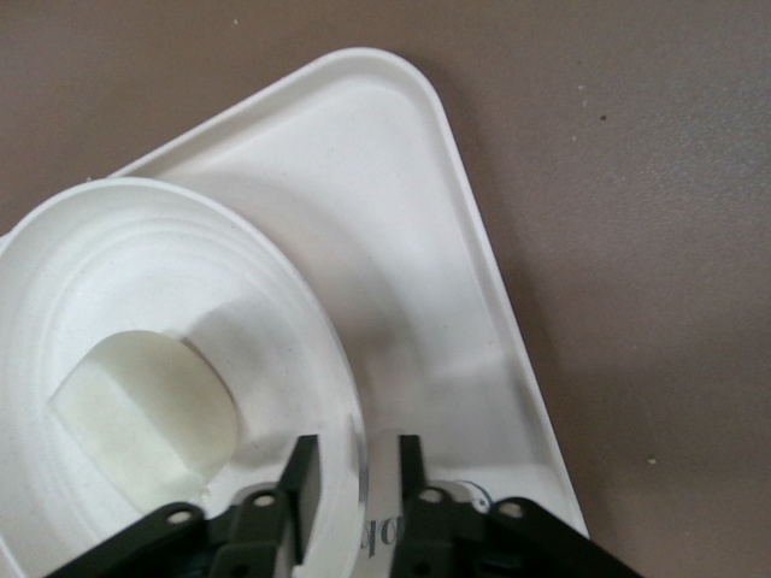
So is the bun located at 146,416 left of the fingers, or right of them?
left
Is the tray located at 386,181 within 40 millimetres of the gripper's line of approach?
no
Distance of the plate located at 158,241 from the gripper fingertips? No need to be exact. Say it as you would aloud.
one hundred fourteen millimetres
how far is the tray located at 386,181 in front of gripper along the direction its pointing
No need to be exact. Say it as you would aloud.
thirteen millimetres
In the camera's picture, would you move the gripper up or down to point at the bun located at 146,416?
up
